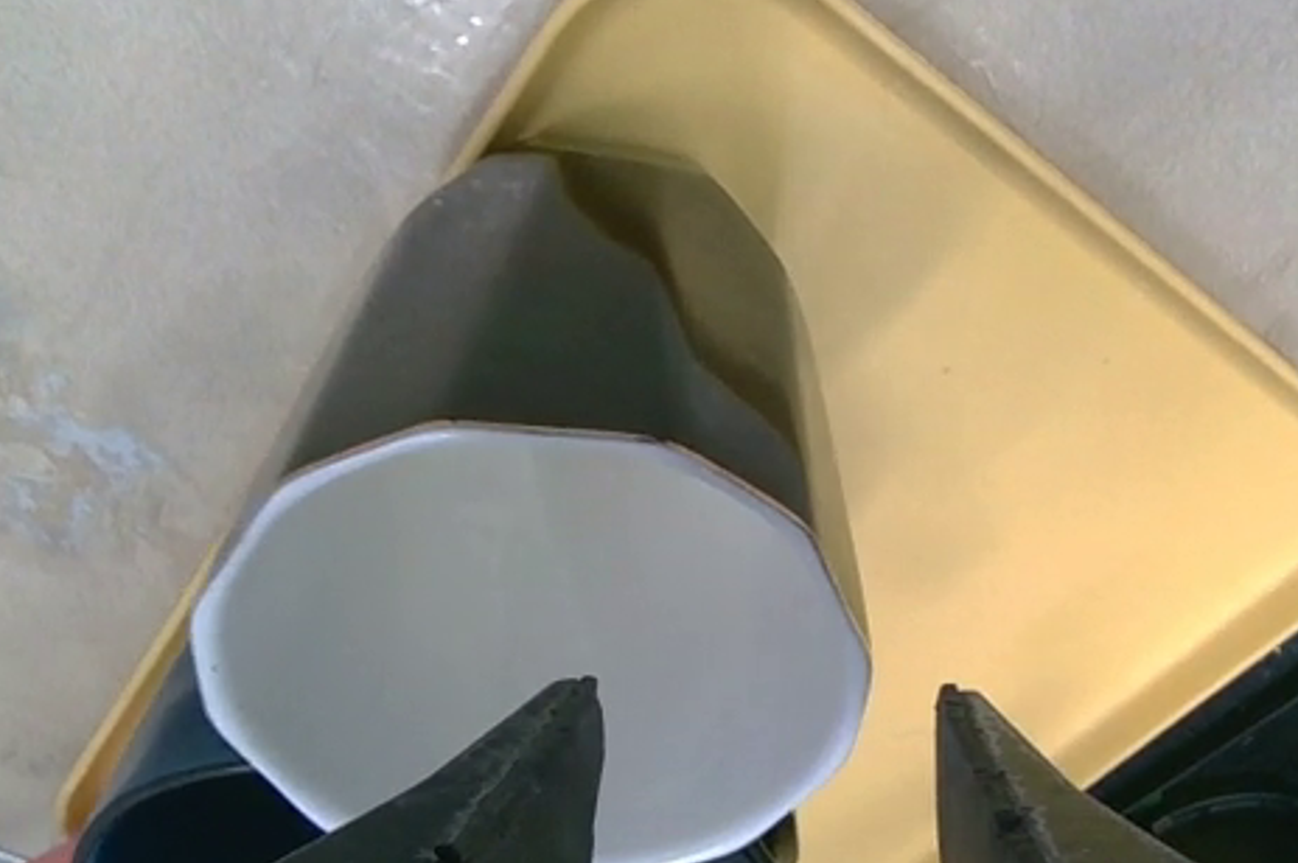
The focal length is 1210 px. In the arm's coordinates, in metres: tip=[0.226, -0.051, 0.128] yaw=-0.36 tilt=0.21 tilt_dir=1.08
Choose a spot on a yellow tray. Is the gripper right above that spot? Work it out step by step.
Yellow tray: at (1122, 500)
Spot straight below the gripper: (767, 655)
Error right in the picture ≈ 0.082 m
Error up in the picture ≈ -0.058 m (measured in the arm's xy plane; from this camera angle, the point appears above the landing spot)
Picture right, in the arm's axes = (cos(yaw), sin(yaw)) = (cos(-0.36), sin(-0.36)) = (0.936, -0.352)
Picture up, in the arm's axes = (-sin(yaw), cos(yaw)) = (0.352, 0.936)
Move = error right · picture right + error up · picture up = 0.082 · (0.936, -0.352) + (-0.058) · (0.352, 0.936) = (0.056, -0.083) m
New position = tip + move = (0.226, -0.051) + (0.056, -0.083) = (0.282, -0.134) m
Length of the move = √(0.056² + (-0.083)²) = 0.100 m
Lined up (within 0.02 m)? 0.100 ≥ 0.02, so no
